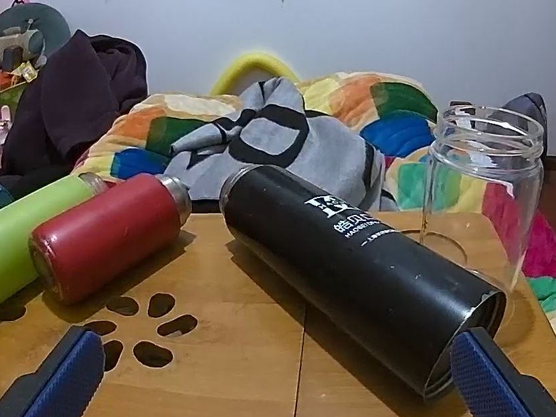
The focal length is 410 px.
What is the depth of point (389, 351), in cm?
17.9
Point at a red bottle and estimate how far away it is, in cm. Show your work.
Pixel: (112, 235)
Edge pixels: (93, 196), (134, 268)
Size in pixels = √((134 − 93)² + (268 − 196)²) = 83 px
True size ≈ 6.0 cm
Depth = focal length × true size / size in pixels = 410 × 6.0 / 83 = 29.6 cm
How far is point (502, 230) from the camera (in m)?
0.196
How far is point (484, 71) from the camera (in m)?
1.645
